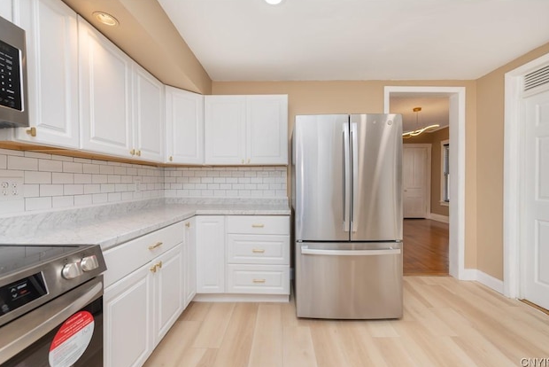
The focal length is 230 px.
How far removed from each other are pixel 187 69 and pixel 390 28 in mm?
1750

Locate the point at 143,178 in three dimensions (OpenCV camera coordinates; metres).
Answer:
(-1.35, -0.05, 2.37)

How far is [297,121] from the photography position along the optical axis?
1944mm

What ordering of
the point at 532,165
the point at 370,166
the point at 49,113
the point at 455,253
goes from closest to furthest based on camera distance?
the point at 49,113 → the point at 370,166 → the point at 532,165 → the point at 455,253

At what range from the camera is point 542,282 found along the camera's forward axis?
7.12ft

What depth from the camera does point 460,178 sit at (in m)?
2.76

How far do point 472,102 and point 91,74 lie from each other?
3.76m

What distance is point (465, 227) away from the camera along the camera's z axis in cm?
277

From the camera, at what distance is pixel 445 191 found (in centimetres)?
663

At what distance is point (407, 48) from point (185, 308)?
3069 millimetres

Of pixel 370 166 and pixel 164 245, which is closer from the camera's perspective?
pixel 164 245

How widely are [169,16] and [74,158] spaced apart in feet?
4.03

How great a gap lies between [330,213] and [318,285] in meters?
0.63

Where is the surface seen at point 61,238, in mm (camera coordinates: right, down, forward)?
(-1026, 266, 1099)

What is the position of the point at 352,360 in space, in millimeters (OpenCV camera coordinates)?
(522, 1179, 1538)

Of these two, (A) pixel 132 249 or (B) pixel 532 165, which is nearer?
(A) pixel 132 249

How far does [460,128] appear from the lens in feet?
9.10

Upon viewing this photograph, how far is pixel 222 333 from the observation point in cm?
179

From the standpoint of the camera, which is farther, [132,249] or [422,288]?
[422,288]

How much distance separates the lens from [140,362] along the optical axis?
1.33 metres

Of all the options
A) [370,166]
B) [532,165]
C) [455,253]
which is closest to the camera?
[370,166]

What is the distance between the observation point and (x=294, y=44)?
2.06 metres

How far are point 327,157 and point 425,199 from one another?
673 centimetres
